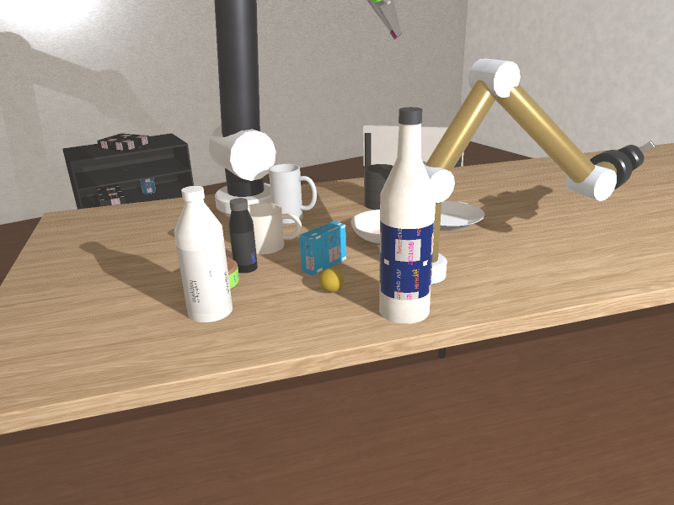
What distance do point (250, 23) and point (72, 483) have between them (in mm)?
1462

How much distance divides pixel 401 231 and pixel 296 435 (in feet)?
4.25

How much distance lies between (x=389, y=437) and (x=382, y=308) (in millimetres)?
1145

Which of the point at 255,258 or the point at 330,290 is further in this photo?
the point at 255,258

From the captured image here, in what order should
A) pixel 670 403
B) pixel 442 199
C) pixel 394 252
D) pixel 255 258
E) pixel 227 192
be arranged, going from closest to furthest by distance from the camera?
pixel 394 252, pixel 442 199, pixel 255 258, pixel 227 192, pixel 670 403

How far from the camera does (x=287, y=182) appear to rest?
1.11 m

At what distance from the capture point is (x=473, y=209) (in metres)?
1.15

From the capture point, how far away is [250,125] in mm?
1150

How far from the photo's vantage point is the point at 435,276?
2.879ft

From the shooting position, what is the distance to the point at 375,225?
110.2 cm

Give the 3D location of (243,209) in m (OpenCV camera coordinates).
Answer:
(-0.156, -0.073, 0.903)

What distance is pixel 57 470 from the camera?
171.3 cm

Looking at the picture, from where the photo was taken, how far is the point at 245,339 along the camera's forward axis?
759 millimetres

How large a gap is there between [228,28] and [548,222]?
0.76 m

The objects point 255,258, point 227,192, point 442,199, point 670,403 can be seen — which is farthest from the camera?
point 670,403

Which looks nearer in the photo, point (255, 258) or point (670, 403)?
point (255, 258)

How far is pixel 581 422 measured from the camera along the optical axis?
6.047 ft

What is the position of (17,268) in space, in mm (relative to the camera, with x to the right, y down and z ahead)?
(-585, 30, 983)

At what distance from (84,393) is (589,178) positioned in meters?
0.80

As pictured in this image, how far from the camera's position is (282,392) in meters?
2.02

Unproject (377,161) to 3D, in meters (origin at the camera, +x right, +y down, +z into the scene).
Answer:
(0.176, -0.393, 2.310)

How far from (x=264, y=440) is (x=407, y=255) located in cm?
128.4
